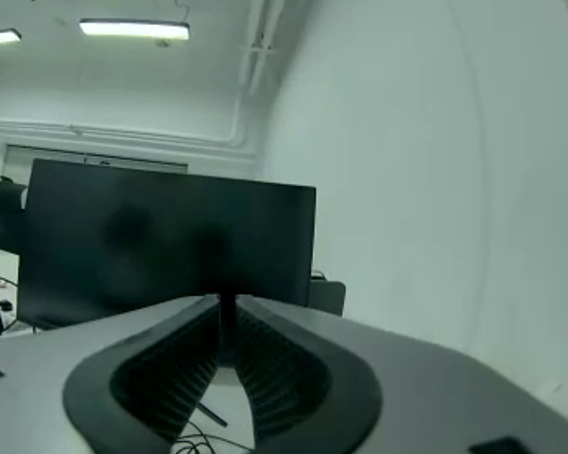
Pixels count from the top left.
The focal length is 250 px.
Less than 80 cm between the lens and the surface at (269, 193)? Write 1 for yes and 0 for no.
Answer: 1
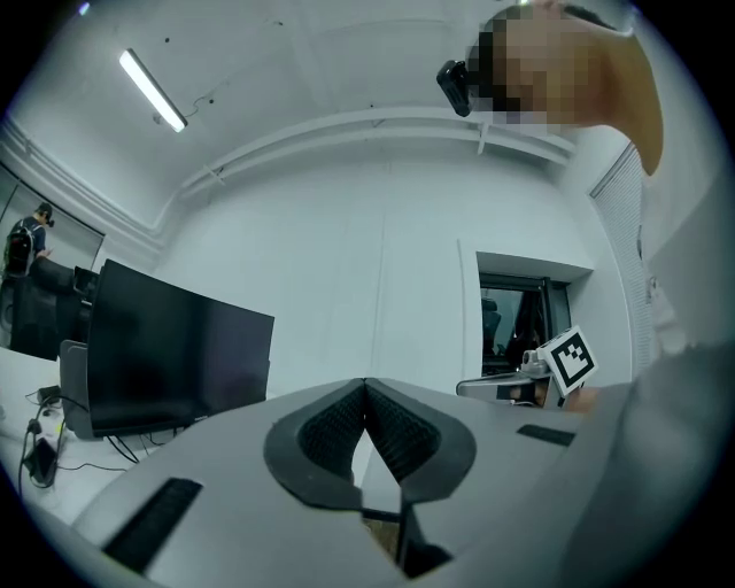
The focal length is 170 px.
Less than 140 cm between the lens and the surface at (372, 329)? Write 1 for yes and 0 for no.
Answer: 1
